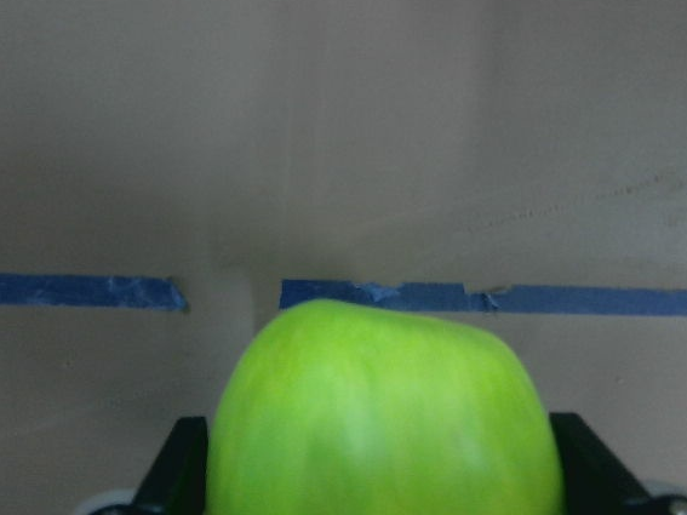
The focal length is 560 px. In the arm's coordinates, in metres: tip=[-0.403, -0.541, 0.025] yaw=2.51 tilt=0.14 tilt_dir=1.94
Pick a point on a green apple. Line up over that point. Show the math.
Green apple: pixel (358, 411)
Going straight down, the gripper lands at: (374, 427)
Error right in the picture ≈ -0.006 m
Error up in the picture ≈ 0.014 m
Picture right, in the arm's axes = (cos(yaw), sin(yaw)) = (cos(2.51), sin(2.51)) = (-0.807, 0.590)
Picture up, in the arm's axes = (-sin(yaw), cos(yaw)) = (-0.590, -0.807)
Move = error right × picture right + error up × picture up = -0.006 × (-0.807, 0.590) + 0.014 × (-0.590, -0.807) = (-0.003, -0.015) m
New position = tip + move = (-0.403, -0.541) + (-0.003, -0.015) = (-0.406, -0.556) m
Length of the move = √((-0.003)² + (-0.015)²) = 0.015 m
Lined up before moving (within 0.02 m)? 0.015 < 0.02, so yes
